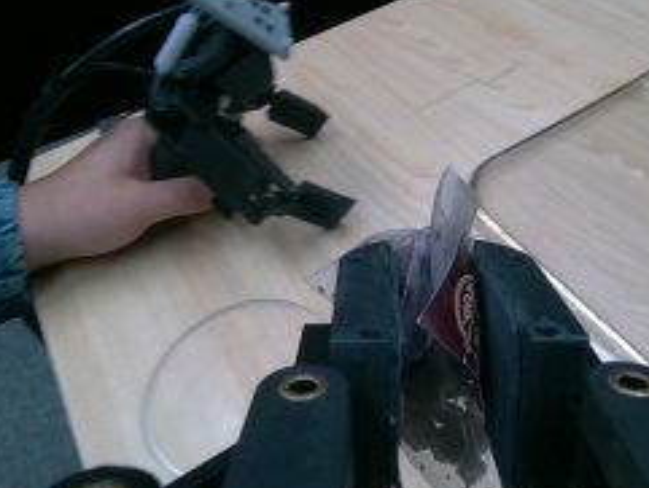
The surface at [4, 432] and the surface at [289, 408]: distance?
roughly 123.2 cm

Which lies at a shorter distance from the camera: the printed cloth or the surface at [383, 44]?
printed cloth not visible

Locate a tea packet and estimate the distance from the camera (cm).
[445, 330], 9.0 cm

